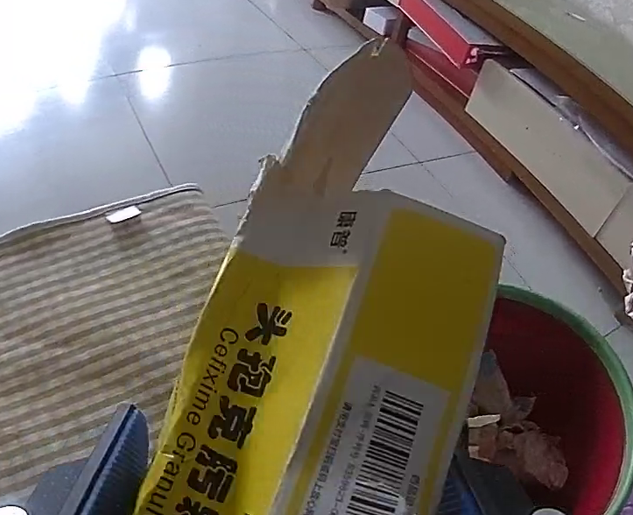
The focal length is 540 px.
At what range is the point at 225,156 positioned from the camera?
1.18 metres

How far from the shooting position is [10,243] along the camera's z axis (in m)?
0.35

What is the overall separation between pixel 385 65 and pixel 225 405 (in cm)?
7.7

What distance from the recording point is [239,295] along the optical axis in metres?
0.11

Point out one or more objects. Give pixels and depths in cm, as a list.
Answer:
- red bin (569, 404): 43.9 cm
- yellow box (306, 483): 8.6 cm

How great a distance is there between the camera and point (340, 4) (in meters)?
1.70

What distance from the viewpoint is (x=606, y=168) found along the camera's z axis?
1.03 m

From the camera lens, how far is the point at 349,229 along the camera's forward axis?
10.9 centimetres

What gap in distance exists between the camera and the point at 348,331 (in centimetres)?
9.8

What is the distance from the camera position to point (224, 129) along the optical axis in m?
1.25

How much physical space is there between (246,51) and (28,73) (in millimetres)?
652

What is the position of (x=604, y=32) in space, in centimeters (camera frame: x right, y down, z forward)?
(77.8, -60.6, 120.6)

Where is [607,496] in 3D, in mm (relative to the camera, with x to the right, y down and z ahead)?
(227, 178, 340)

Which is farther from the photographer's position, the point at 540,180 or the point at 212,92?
the point at 212,92

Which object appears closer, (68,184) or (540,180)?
(68,184)

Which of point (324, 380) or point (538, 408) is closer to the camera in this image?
point (324, 380)

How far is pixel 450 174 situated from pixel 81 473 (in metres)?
1.28

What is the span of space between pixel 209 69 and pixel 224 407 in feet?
4.85
